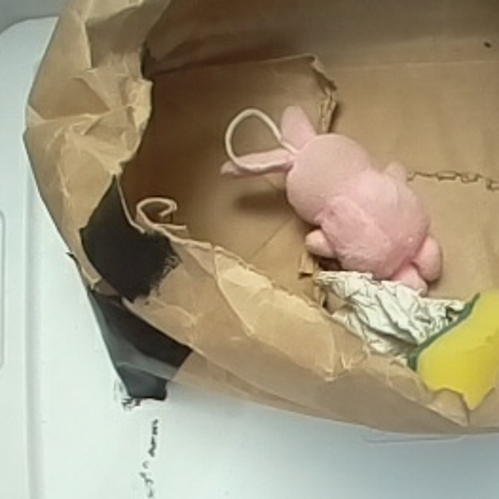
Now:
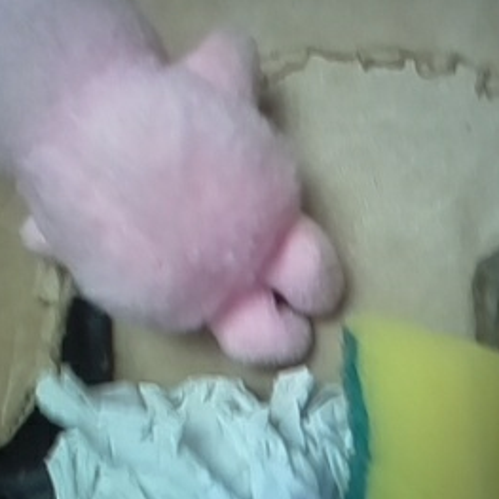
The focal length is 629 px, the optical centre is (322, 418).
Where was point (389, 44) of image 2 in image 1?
[449, 170]
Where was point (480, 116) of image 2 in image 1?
[489, 198]
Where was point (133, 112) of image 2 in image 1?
[377, 185]
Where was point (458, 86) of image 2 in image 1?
[479, 186]
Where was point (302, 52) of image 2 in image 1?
[412, 173]
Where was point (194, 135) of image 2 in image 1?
[399, 194]
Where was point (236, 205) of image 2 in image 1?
[414, 219]
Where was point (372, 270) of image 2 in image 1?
[449, 261]
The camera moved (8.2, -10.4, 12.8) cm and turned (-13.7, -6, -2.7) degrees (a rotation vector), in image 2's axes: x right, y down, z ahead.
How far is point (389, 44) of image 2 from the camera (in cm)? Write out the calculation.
Match in image 1: (449, 170)
Lens distortion: too large to triangulate
Estimated depth ≈ 12.2 cm
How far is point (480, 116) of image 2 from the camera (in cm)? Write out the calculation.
Match in image 1: (489, 198)
Lens distortion: too large to triangulate
Estimated depth ≈ 12.2 cm
